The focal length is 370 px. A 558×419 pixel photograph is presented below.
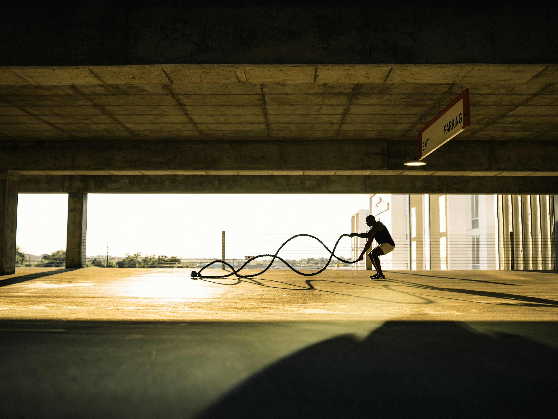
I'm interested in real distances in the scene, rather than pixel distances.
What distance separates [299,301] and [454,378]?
11.2 ft

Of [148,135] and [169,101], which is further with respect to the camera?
[148,135]

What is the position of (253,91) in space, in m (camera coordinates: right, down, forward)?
(-0.47, -2.18, 6.81)

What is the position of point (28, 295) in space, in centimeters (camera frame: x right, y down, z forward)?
(-416, 142, 607)

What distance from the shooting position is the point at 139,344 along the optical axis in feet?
10.0

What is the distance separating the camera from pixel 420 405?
202 cm

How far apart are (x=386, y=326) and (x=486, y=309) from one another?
77.9 inches

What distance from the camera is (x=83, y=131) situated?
31.1 feet

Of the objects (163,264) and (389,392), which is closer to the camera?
(389,392)

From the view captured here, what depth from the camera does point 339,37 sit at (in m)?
4.84

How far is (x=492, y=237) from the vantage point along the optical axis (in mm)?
24934

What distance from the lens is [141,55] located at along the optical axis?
15.9 feet

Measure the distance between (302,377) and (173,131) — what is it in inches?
324

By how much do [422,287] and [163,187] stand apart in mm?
10325

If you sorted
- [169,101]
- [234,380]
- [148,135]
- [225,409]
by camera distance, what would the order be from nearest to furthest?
[225,409]
[234,380]
[169,101]
[148,135]

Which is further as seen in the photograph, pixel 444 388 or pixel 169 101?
pixel 169 101

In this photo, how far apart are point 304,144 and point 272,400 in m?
8.67

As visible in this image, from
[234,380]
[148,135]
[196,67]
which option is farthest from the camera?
[148,135]

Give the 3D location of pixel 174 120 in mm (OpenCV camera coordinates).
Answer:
(-2441, -2069, 8540)

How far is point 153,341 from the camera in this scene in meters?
3.15

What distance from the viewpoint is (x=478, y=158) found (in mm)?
10130

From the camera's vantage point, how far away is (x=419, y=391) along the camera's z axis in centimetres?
220

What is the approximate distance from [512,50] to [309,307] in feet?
14.2
